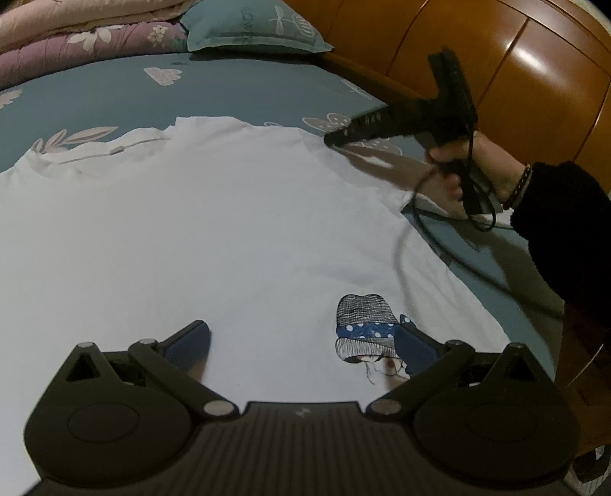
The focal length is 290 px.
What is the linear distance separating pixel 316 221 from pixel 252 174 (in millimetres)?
71

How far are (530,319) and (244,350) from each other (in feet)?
0.969

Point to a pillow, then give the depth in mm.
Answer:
[252, 26], 505 mm

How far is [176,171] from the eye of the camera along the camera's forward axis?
0.694 feet

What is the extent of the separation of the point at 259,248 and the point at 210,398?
13.1 centimetres

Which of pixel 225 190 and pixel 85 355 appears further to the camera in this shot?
pixel 225 190

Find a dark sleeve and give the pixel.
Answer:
(564,221)

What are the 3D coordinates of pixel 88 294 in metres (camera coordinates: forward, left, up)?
(0.124, 0.119, -0.021)

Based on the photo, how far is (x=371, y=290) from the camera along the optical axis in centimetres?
19.2

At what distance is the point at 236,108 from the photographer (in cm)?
33.6

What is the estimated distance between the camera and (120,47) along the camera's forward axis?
16.29 inches

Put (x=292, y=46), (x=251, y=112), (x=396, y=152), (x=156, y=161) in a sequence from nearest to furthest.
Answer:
(x=156, y=161) → (x=251, y=112) → (x=396, y=152) → (x=292, y=46)

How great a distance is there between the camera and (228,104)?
33.8 cm

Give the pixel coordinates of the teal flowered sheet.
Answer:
[236, 88]

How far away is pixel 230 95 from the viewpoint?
0.364 metres

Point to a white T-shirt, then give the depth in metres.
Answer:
(214, 214), 0.193 metres

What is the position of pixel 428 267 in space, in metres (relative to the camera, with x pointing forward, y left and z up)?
(0.225, -0.107, -0.010)

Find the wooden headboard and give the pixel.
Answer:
[516,76]

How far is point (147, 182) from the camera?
0.635 feet

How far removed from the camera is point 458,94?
7.52 inches

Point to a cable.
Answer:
(423, 231)

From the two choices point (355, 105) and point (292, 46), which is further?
point (292, 46)

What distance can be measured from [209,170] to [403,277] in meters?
0.182
